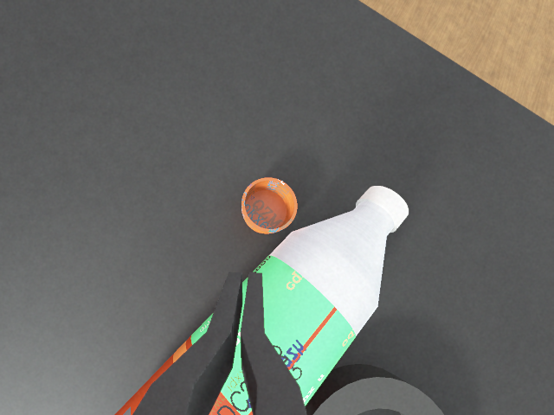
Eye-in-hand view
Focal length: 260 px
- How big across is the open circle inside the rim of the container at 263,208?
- 3.3 cm
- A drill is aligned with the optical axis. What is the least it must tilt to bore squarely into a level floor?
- 18 deg
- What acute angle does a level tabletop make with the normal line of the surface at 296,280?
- 59 deg
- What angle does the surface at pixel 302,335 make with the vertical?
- 89 deg
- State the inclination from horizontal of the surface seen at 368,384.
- 0 deg
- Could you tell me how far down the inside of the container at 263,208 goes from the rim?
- 1.7 cm
